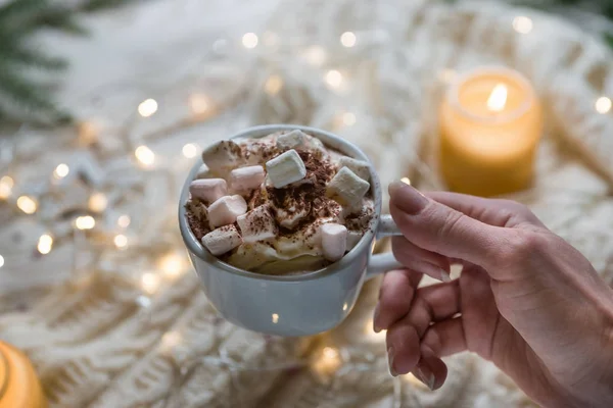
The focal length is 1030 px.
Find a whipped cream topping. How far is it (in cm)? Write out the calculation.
Position in the image: (282, 204)
Edges: (198, 186), (370, 222)
Size in the image = sqrt((370 - 198)^2 + (222 - 186)^2) = 176 px
Actual size: about 8.3 cm
Distance = focal length * actual size / size in the image = 1030 * 8.3 / 176 = 48.6 cm
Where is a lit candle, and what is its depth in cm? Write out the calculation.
Position in the image: (489, 133)
Edges: (480, 195), (499, 68)
Size in the image = sqrt((499 - 480)^2 + (195 - 68)^2) = 128 px
Actual size: about 8.0 cm
Distance = focal length * actual size / size in the image = 1030 * 8.0 / 128 = 64.4 cm
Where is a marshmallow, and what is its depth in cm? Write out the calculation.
Position in the image: (347, 189)
Edges: (330, 181), (363, 196)
Size in the image = sqrt((363 - 330)^2 + (196 - 181)^2) = 36 px
Actual size: about 1.7 cm
Distance = focal length * actual size / size in the image = 1030 * 1.7 / 36 = 48.6 cm
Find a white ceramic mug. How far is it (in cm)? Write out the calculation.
Position in the image: (299, 290)
Edges: (211, 302), (393, 222)
Size in the image = sqrt((393 - 211)^2 + (302 - 222)^2) = 199 px
Actual size: about 9.6 cm
Distance = focal length * actual size / size in the image = 1030 * 9.6 / 199 = 49.7 cm
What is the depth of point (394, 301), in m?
0.57
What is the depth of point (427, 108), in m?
0.72
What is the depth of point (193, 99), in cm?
73.3
